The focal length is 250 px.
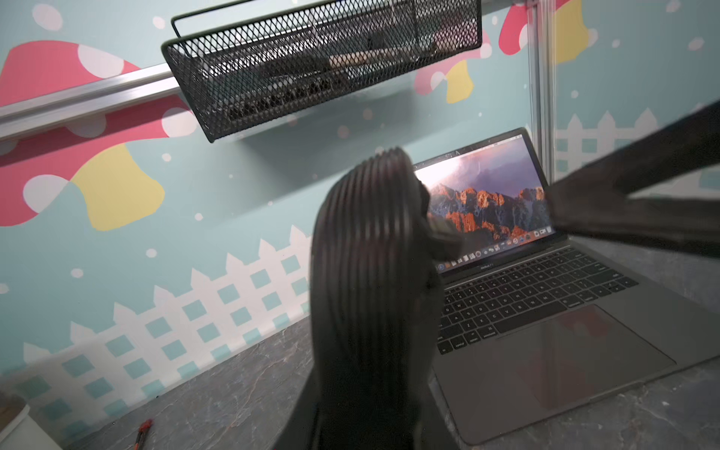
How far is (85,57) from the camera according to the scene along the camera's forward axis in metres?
0.336

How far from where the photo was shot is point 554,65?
22.03 inches

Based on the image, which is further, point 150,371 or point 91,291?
point 150,371

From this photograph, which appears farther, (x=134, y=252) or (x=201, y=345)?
(x=201, y=345)

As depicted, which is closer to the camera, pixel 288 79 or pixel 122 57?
pixel 288 79

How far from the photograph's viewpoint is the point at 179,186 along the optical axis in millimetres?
404

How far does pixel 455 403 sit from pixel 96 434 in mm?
539

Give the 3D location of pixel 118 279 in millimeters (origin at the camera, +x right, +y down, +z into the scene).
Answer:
(-391, 90, 400)

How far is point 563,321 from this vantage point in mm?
322

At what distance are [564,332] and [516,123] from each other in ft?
1.581

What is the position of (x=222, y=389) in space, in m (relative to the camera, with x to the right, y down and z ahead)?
(-0.220, 0.250, 0.392)

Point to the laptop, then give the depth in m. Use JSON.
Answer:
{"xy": [564, 331], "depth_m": 0.310}

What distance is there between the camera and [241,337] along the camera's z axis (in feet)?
1.616

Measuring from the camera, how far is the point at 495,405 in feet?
0.842

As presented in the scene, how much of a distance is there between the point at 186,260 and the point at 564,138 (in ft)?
2.749

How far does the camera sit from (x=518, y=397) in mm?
257

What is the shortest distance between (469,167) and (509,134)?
97 mm

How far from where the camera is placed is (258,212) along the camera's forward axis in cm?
45.7
